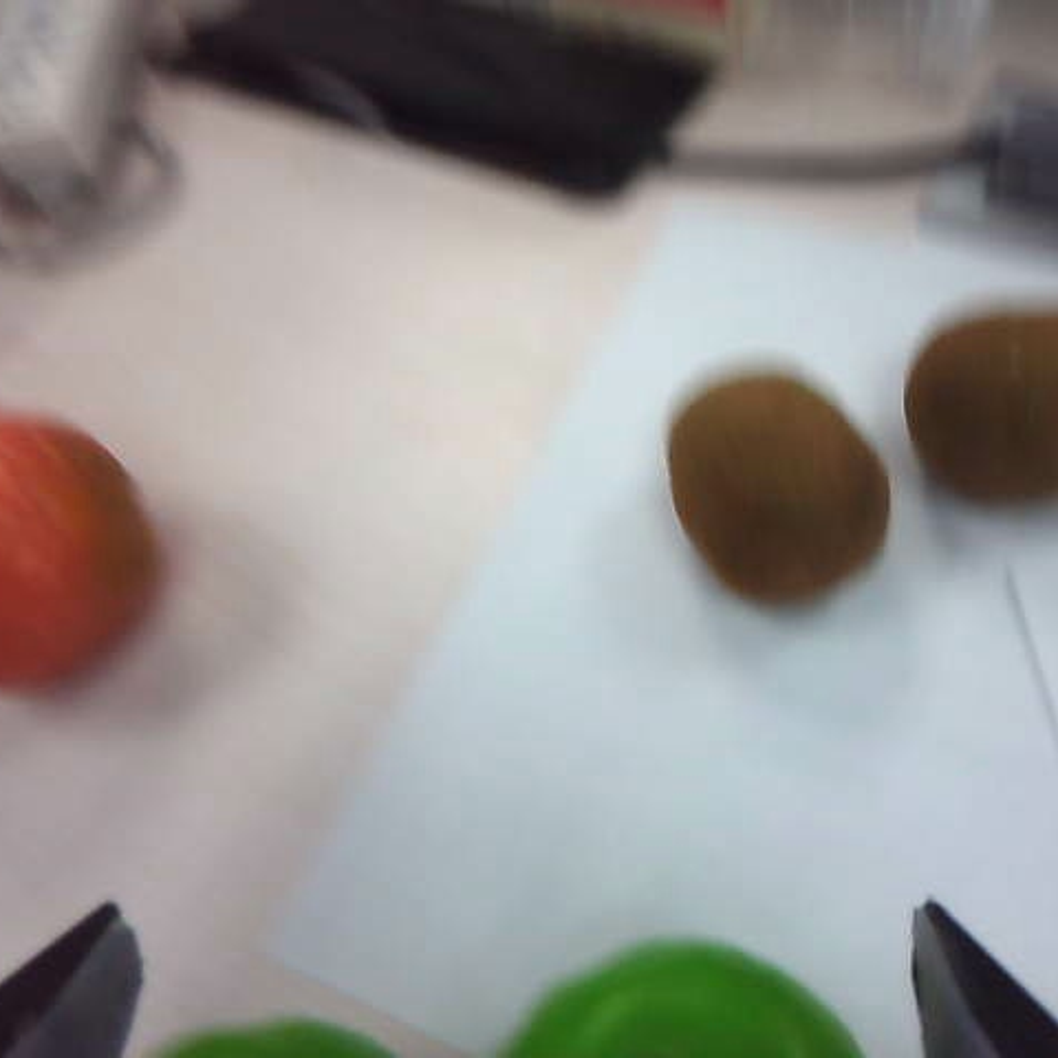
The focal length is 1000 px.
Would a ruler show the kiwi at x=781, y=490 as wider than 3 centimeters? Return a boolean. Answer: True
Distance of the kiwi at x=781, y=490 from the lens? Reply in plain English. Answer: Along the camera's viewing axis, the kiwi at x=781, y=490 is 26.1 centimeters out.
